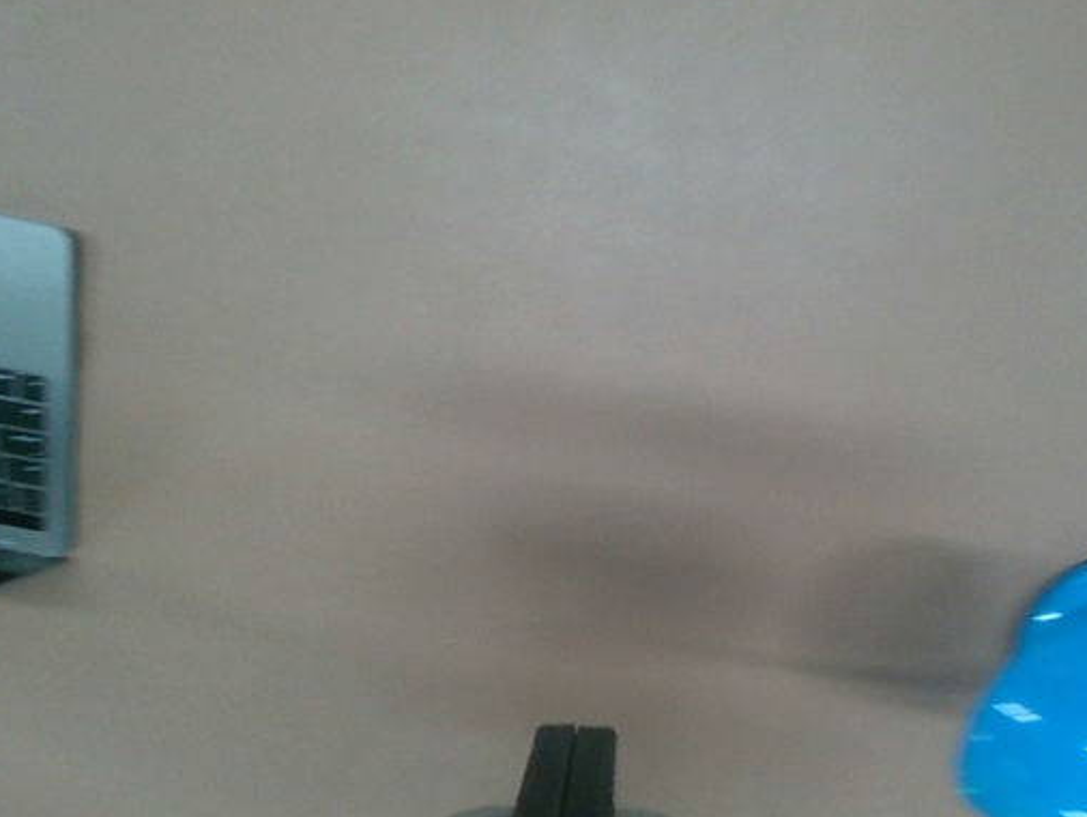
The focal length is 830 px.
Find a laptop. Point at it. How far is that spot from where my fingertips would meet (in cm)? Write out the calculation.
Where the fingertips would meet: pixel (580, 779), depth: about 16.4 cm
Laptop: pixel (7, 267), depth: about 49.3 cm
Ahead = object depth - fingertip depth = 49.3 - 16.4 = 32.9 cm
Right of the fingertips: about -36.5 cm
Down from the fingertips: about -18.5 cm
Total distance = sqrt(ahead^2 + right^2 + down^2) = sqrt(32.9^2 + (-36.5)^2 + (-18.5)^2) = 52.5 cm
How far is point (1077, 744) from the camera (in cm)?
31.3
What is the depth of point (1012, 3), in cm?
45.6
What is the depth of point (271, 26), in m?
0.47
